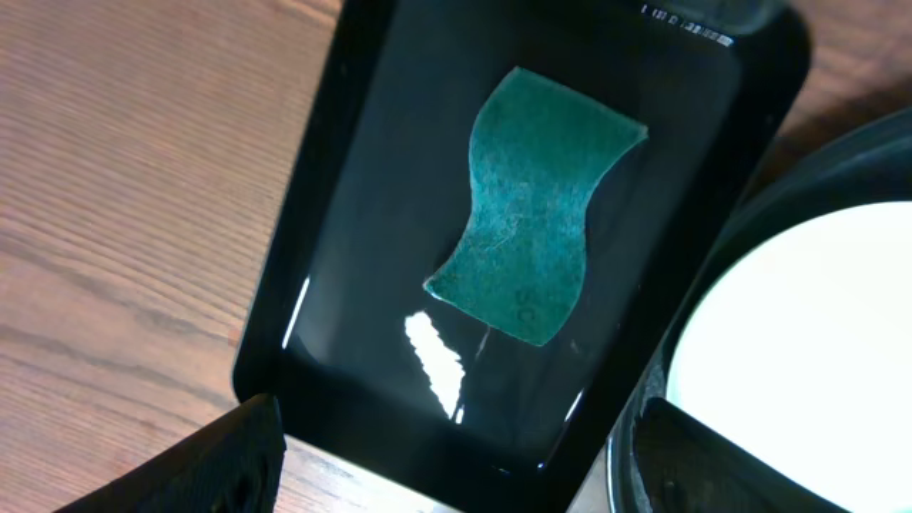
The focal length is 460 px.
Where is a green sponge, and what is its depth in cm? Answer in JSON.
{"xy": [549, 141], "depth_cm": 20.6}
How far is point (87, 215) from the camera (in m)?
0.278
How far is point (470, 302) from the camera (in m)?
0.227
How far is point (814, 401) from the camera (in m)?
0.244
